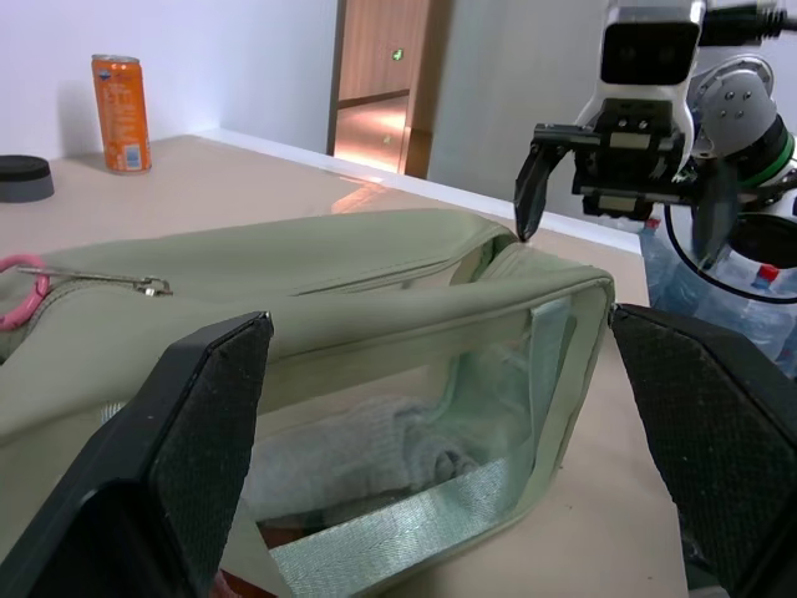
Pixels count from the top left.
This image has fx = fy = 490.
(1) Judging from the image, how far is the orange can at [117, 74] from the green pouch at [425, 324]? Round it.
Solution: 0.63 m.
(2) How wide does the hand have to open to take the orange can at [117, 74]? Round it.
Solution: 0.06 m.
(3) length the orange can at [117, 74] please
Round it.
Solution: 0.14 m.
